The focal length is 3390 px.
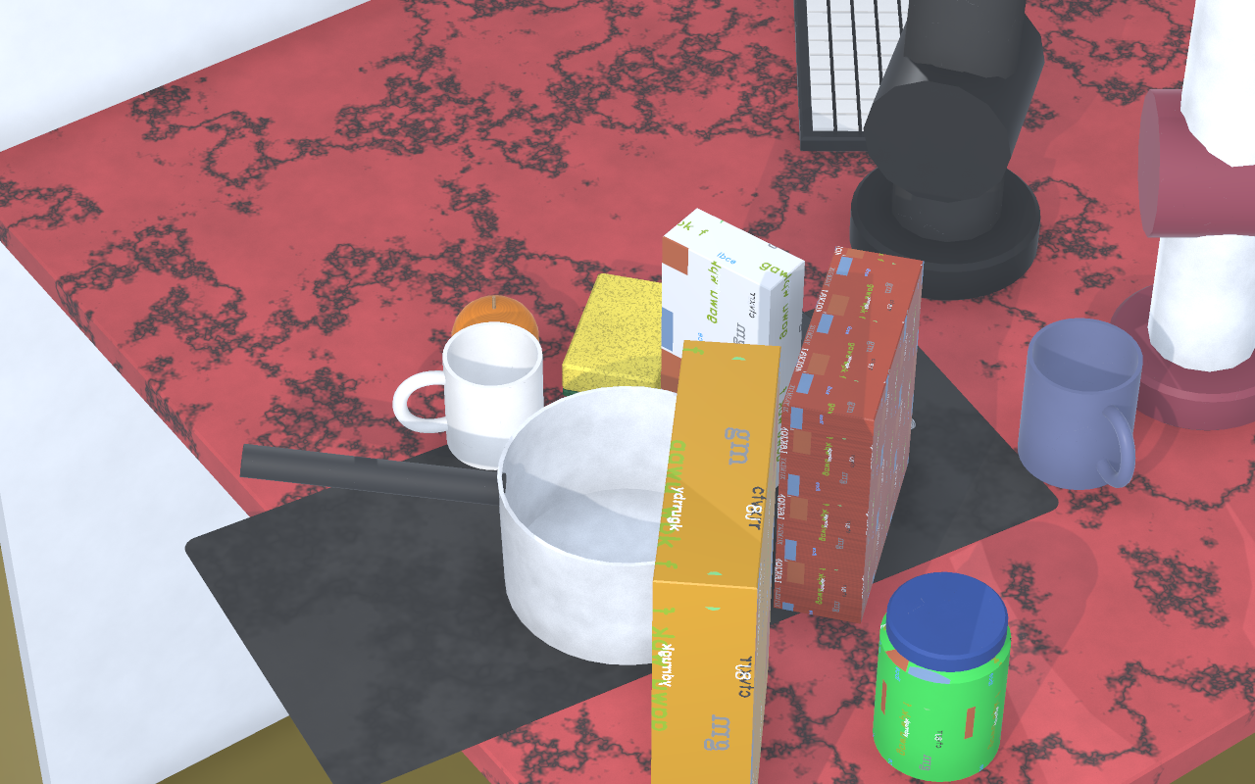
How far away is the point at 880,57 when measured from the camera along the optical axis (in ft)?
8.811

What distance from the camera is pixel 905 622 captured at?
2.090 m

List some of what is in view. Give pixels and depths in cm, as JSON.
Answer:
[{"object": "jar", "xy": [941, 677], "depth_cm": 208.0}, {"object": "mug", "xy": [1080, 405], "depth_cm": 229.0}]

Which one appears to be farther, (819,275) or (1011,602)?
(819,275)

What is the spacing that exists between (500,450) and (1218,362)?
507 millimetres

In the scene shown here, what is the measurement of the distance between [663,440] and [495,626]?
175 mm

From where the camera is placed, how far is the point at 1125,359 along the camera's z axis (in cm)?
233.9

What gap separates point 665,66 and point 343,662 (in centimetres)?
68.2

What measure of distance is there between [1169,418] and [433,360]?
1.724ft

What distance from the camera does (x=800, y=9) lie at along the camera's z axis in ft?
8.965

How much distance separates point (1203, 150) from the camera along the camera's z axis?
88.78 inches

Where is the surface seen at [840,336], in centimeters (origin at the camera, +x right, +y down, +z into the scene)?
(13.7, -3.6, 218.2)

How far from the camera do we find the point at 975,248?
2.481 meters

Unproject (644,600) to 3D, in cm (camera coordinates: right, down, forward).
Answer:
(1.1, 13.4, 218.1)

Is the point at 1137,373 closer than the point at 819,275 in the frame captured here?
Yes

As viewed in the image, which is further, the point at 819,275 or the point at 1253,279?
the point at 819,275

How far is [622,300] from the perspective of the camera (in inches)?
96.25

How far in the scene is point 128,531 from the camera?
2.952 metres
